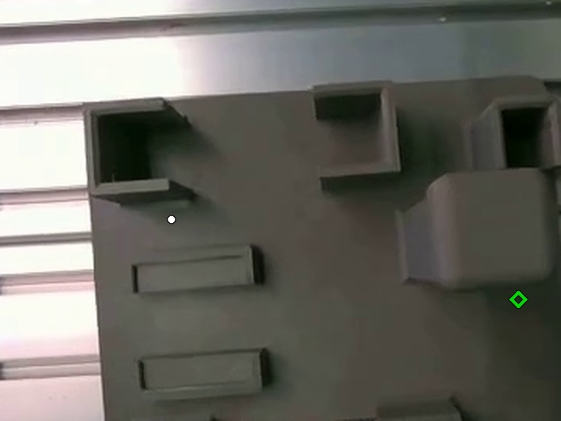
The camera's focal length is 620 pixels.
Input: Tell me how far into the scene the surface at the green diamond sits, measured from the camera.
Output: Depth: 10.9 in.
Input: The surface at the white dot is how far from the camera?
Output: 11.5 in, roughly.
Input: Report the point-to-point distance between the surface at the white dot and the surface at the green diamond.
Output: About 6.5 in, straight-line.
